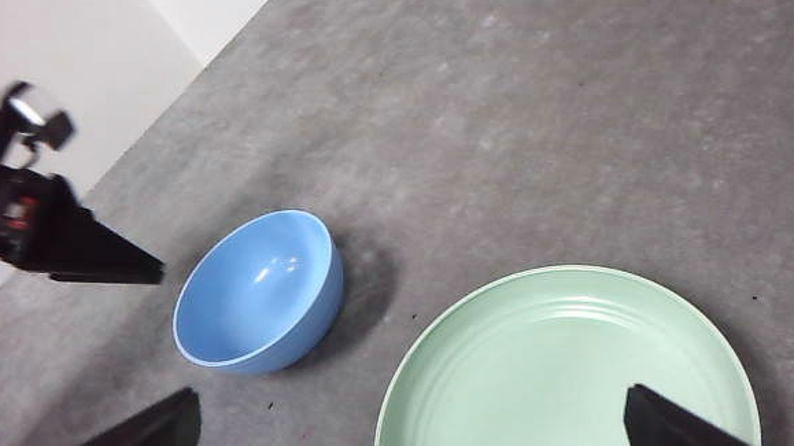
Input: Tell me if the bowl would slide into a 30 cm opening without touching the sides.
A: No
B: Yes
Output: B
Input: What's the depth of the bowl in this frame?
A: 51 cm
B: 11 cm
C: 18 cm
D: 30 cm
Output: A
Input: Estimate depth: the plate.
A: 34 cm
B: 17 cm
C: 9 cm
D: 68 cm
Output: A
